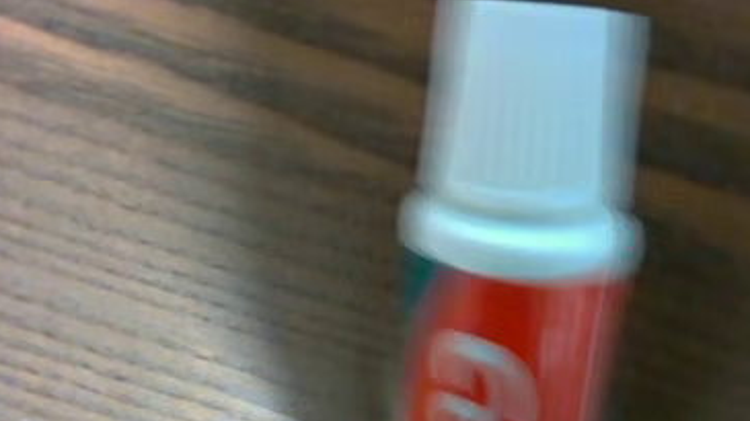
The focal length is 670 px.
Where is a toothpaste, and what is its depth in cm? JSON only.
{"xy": [518, 226], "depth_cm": 7.4}
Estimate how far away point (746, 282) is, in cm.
7.9
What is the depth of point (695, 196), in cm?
7.6
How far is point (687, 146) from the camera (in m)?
0.074
